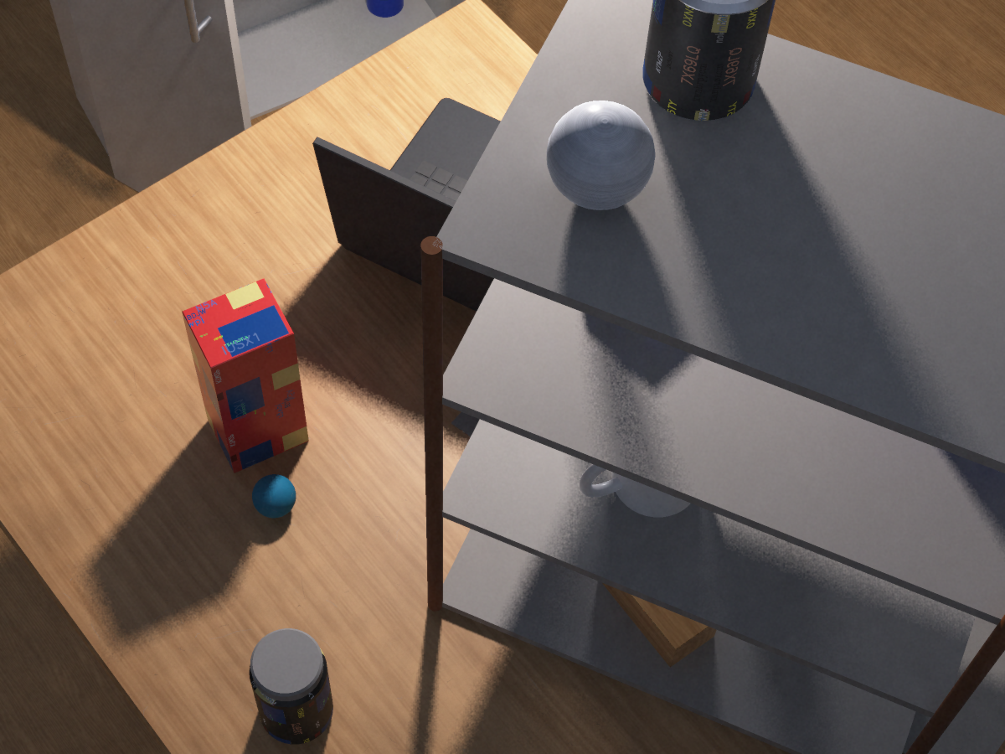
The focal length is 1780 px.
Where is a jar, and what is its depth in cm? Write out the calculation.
Pixel: (291, 686)
Edge pixels: (255, 696), (328, 676)
Size in pixels = √((328 − 255)² + (696 − 676)²) = 76 px
Real size ≈ 6.1 cm
Distance from the camera = focal length × real size / size in pixels = 1780 × 6.1 / 76 = 142.9 cm
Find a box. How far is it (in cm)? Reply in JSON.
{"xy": [248, 374], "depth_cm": 151.4}
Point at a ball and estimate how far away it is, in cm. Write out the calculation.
Pixel: (274, 496)
Edge pixels: (252, 495), (296, 495)
Size in pixels = 296 − 252 = 44 px
Real size ≈ 3.9 cm
Distance from the camera = focal length × real size / size in pixels = 1780 × 3.9 / 44 = 157.8 cm
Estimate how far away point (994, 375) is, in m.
1.058
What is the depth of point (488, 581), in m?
1.585
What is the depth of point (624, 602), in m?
1.563
